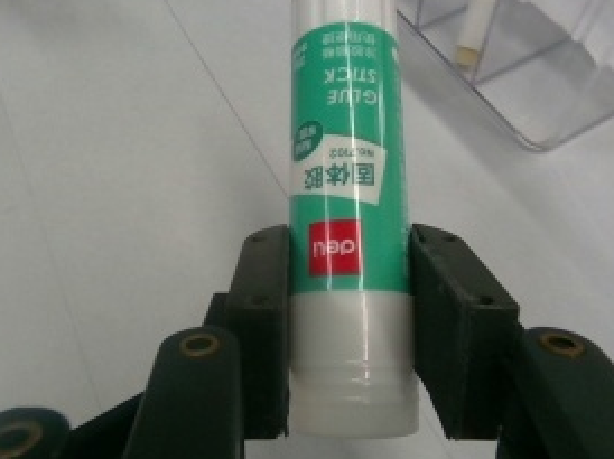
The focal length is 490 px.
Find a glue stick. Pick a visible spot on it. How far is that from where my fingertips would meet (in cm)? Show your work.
Where the fingertips would meet: at (344, 267), depth ≈ 11.2 cm
Glue stick: at (355, 397), depth ≈ 7.3 cm
Forward = object depth - fingertip depth = 7.3 - 11.2 = -3.9 cm
Right of the fingertips ≈ -0.1 cm
Down from the fingertips ≈ 1.7 cm
Distance = √(forward² + right² + down²) = √((-3.9)² + (-0.1)² + 1.7²) = 4.3 cm
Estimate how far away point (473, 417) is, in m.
0.070
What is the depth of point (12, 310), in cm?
18.0
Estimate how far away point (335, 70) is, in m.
0.085
